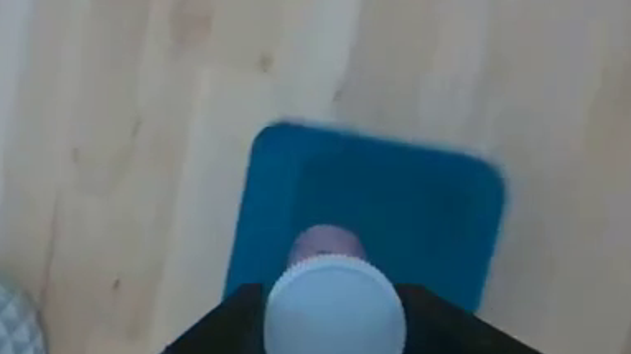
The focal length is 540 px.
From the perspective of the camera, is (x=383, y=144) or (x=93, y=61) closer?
(x=383, y=144)

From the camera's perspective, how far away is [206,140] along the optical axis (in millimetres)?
349

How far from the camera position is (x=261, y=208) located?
0.280 m

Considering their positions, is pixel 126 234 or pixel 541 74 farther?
pixel 126 234

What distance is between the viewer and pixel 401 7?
326 mm

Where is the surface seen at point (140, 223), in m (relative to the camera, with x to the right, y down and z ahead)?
(-0.120, 0.032, 0.357)

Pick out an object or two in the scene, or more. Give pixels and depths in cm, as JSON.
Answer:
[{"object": "white-capped bottle", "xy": [331, 326], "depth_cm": 9.8}]

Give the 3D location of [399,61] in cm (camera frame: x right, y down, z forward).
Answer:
(4.9, -6.8, 32.5)

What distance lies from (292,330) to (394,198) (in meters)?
0.231

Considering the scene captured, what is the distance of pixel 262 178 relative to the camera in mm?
277

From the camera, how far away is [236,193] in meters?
0.344

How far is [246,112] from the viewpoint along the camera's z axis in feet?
1.128

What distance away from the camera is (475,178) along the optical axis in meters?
0.266

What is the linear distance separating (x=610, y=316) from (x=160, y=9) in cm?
33.2

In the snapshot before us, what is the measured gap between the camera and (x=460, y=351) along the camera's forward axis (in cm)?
7.5

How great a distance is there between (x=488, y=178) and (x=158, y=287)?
8.80 inches

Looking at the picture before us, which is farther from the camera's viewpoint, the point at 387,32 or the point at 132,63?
the point at 132,63

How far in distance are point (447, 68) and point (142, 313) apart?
253mm
